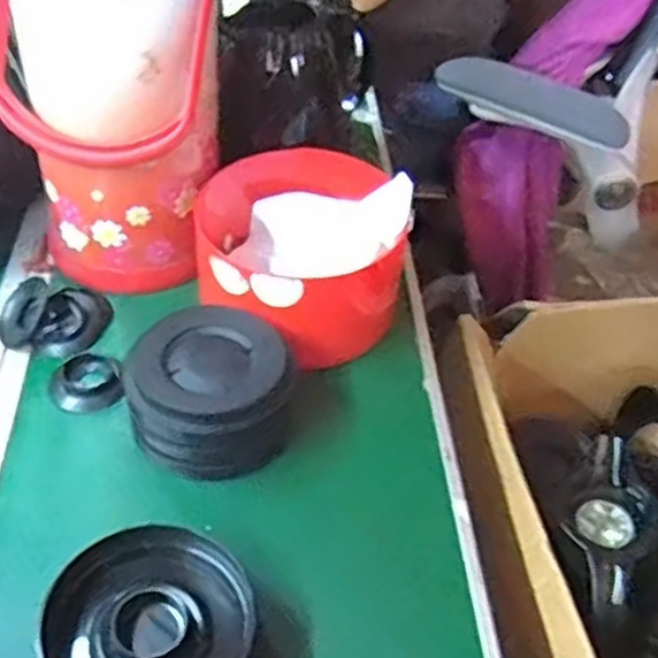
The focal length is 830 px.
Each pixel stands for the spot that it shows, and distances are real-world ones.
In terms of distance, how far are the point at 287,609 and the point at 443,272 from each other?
47.25 inches

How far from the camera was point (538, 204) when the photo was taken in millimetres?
1228

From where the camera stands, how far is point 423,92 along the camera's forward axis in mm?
1289

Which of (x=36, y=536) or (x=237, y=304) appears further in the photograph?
(x=237, y=304)

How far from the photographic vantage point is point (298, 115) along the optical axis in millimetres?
755

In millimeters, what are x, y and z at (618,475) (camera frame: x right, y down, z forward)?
(226, 115, 662)

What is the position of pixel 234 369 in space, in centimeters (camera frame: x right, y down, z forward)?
(-6.8, 2.9, 59.2)

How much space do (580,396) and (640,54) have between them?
1.784 ft

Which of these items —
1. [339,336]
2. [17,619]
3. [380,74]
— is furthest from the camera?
[380,74]

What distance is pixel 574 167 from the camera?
125.5cm

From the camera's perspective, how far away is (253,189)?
2.461 ft

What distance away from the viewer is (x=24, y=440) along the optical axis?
61.0 centimetres

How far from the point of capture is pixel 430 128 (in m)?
1.31

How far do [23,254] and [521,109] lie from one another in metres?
0.69

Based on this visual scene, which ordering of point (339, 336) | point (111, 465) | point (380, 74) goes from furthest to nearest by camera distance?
point (380, 74) → point (339, 336) → point (111, 465)

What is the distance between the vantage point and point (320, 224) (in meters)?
0.74

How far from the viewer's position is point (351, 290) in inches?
27.36

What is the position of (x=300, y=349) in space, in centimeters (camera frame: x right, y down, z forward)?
(-2.2, 1.6, 64.1)

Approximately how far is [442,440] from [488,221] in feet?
2.11

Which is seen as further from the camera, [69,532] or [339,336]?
[339,336]

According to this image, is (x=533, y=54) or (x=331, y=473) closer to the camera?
(x=331, y=473)

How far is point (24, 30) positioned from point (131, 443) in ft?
1.04

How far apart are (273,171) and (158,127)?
0.482 feet
